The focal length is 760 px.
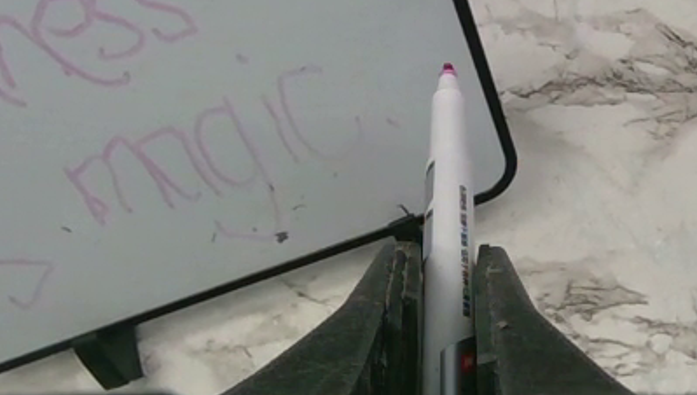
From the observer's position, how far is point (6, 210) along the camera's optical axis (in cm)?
35.5

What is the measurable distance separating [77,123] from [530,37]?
0.232 meters

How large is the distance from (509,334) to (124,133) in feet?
0.889

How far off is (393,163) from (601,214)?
11.1 cm

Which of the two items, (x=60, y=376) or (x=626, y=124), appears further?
(x=60, y=376)

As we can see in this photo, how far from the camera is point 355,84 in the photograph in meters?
0.324

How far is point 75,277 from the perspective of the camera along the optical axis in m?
0.375

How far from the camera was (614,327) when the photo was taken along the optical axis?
34.9 centimetres

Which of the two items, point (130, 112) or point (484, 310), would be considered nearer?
point (484, 310)

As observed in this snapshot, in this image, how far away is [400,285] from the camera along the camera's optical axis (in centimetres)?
12.5

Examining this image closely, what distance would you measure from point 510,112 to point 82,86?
0.206 m

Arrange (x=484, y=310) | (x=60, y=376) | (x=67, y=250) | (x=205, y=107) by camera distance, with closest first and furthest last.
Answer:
(x=484, y=310), (x=205, y=107), (x=67, y=250), (x=60, y=376)

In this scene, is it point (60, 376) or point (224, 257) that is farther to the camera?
point (60, 376)

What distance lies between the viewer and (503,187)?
1.162ft

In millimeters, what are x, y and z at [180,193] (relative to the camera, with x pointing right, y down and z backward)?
(-72, -2, -353)

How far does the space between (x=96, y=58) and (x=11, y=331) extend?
14.9 centimetres

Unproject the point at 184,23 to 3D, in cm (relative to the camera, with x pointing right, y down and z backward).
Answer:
(-6.3, -6.8, -31.0)

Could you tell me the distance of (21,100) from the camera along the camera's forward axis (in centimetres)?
32.7

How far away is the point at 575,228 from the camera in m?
0.369

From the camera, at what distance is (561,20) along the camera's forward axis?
0.410m

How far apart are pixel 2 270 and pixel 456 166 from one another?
0.914ft

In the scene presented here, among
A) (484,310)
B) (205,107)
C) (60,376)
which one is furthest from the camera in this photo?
(60,376)

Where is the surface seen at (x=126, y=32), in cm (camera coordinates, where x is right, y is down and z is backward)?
(-8.5, -6.5, -31.2)
